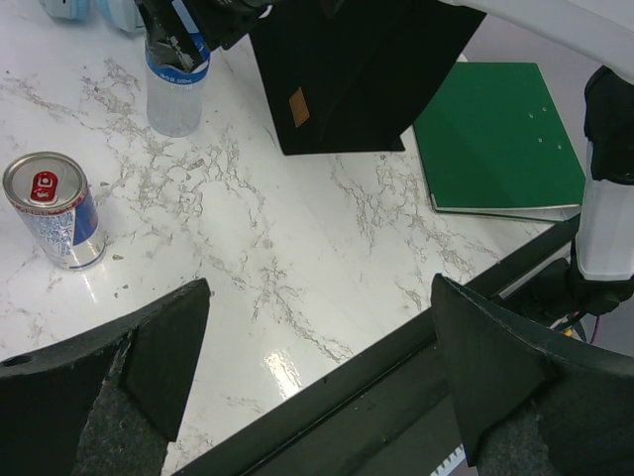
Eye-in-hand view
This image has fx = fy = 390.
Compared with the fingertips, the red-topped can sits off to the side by 20.4 centimetres to the left.
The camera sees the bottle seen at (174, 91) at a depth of 42.3 centimetres.
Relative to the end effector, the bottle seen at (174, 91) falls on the left.
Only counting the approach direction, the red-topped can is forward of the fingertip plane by 13.3 centimetres.
